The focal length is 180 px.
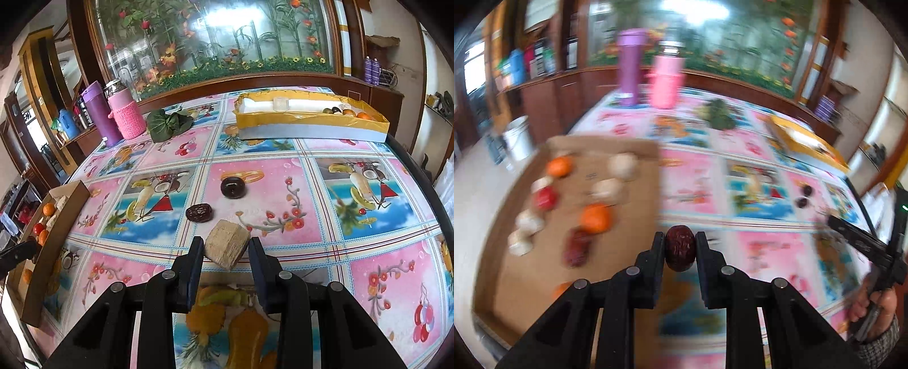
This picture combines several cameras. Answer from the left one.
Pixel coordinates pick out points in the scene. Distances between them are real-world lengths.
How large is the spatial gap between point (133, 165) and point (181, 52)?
1.167 metres

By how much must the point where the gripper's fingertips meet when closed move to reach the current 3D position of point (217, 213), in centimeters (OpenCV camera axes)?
(-0.9, -1.8, 5.6)

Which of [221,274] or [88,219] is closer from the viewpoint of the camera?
[221,274]

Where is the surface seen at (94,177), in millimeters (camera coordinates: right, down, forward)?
(-310, -45, 330)

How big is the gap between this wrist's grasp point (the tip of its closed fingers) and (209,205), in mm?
57

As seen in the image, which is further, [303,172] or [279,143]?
[279,143]

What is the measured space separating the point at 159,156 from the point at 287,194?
0.238 metres

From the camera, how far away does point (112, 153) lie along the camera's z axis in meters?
0.404

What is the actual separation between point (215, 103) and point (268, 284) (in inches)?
18.98

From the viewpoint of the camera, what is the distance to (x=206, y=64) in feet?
3.322

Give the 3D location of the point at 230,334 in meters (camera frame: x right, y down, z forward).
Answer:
(0.004, 0.103, 0.099)

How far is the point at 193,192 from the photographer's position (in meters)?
0.215

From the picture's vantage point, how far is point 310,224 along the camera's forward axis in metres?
0.151

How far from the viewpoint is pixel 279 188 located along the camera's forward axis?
7.54 inches

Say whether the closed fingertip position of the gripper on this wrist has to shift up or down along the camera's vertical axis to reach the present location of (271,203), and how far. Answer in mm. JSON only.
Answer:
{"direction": "up", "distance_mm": 28}

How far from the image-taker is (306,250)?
0.135 metres

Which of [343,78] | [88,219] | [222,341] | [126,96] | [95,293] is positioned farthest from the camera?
[343,78]

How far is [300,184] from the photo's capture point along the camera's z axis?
0.190 meters

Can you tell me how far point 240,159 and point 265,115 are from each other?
3.05 inches

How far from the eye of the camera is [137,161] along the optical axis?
1.040 ft

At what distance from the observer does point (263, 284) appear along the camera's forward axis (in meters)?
0.075

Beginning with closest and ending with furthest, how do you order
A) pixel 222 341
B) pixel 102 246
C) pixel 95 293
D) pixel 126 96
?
pixel 222 341, pixel 95 293, pixel 102 246, pixel 126 96

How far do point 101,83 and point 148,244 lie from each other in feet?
5.942

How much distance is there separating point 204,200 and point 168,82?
4.316ft

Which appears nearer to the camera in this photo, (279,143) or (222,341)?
(222,341)

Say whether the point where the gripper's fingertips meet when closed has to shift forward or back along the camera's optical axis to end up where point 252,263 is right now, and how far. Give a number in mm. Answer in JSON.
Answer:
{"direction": "back", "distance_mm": 31}

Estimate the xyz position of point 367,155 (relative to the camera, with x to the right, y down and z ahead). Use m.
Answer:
(0.225, -0.064, 0.200)
